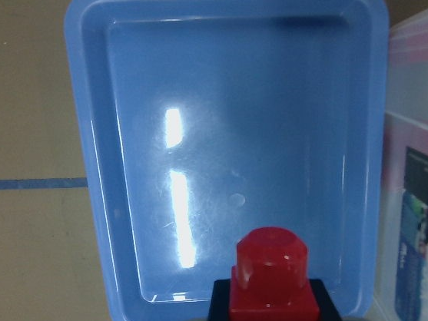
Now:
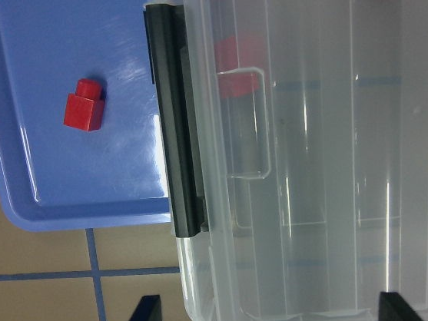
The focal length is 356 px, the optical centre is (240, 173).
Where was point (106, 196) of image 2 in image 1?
hidden
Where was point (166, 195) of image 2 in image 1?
hidden
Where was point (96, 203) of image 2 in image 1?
hidden
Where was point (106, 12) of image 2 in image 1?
[255, 80]
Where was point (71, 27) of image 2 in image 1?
[208, 96]
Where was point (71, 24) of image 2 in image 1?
[209, 93]
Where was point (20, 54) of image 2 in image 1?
[139, 127]
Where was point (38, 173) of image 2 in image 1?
[148, 266]
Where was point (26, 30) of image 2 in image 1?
[150, 97]
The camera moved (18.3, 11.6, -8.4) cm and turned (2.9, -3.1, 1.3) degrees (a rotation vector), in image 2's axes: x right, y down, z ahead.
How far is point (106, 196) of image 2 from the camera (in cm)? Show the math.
Same point in image 1: hidden, so can't triangulate
Depth by eye ~ 45.8 cm
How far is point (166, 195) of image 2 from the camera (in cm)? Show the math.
Same point in image 1: hidden, so can't triangulate
Depth by eye ~ 45.7 cm
